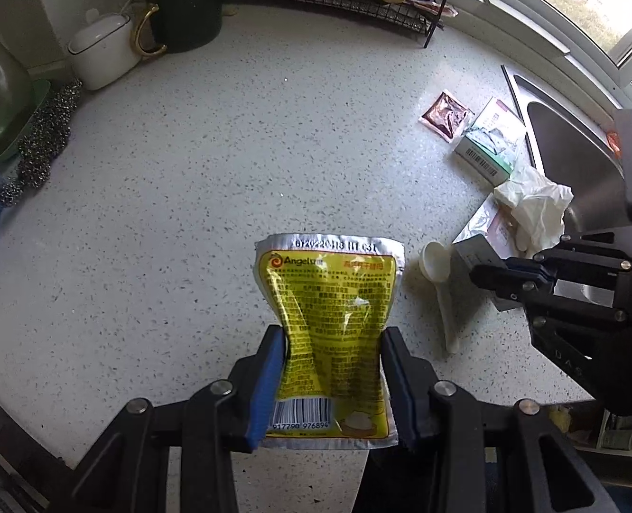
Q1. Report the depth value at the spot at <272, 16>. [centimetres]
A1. 27.4 centimetres

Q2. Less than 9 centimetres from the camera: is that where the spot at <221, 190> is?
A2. no

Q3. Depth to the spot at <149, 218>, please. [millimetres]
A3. 183 millimetres

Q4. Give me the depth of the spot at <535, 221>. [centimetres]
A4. 18.6 centimetres

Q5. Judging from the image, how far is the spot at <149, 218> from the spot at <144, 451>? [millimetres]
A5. 170 millimetres

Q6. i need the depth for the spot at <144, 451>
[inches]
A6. 2.0 inches

